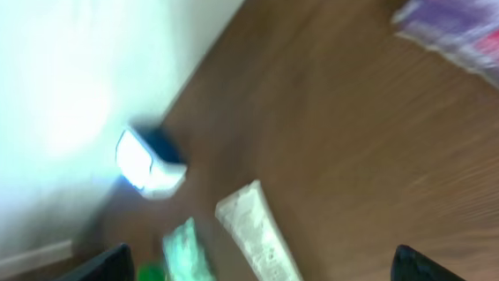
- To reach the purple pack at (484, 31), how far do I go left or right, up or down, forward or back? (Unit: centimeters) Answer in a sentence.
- In the tool frame, the purple pack is offset from the fingertips by 18.3 centimeters to the right, 6.7 centimeters up and 18.2 centimeters forward.
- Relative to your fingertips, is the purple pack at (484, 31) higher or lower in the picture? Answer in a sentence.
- In the picture, the purple pack at (484, 31) appears higher than the fingertips.
